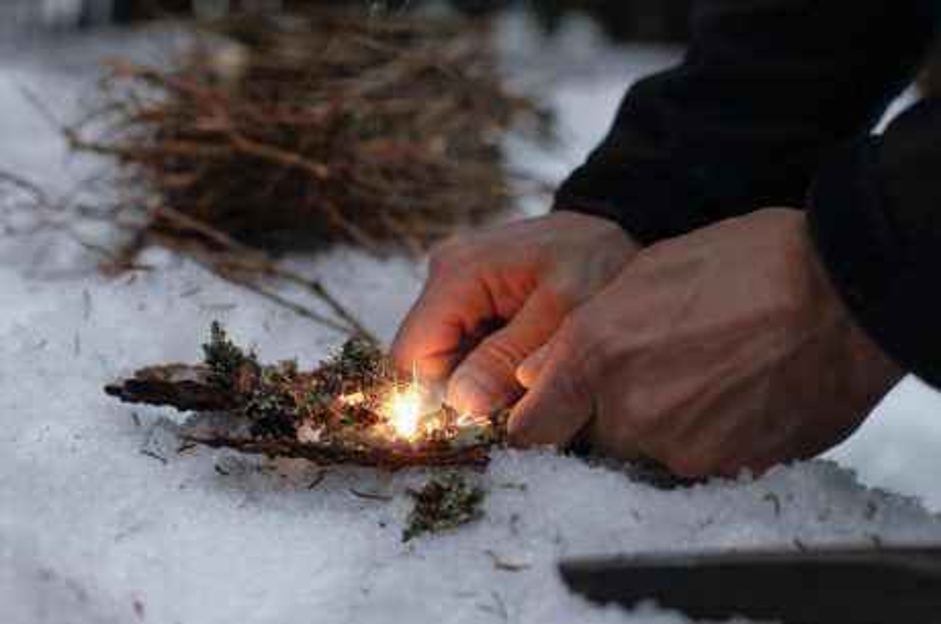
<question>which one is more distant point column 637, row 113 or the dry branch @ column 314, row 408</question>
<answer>Point column 637, row 113</answer>
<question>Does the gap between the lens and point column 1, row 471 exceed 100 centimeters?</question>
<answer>Nope</answer>
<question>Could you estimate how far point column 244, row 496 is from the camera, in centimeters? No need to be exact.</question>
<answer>64 centimeters</answer>
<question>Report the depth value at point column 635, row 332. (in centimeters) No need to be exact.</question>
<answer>64 centimeters</answer>
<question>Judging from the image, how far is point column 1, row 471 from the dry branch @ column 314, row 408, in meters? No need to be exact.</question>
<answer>0.12 meters</answer>
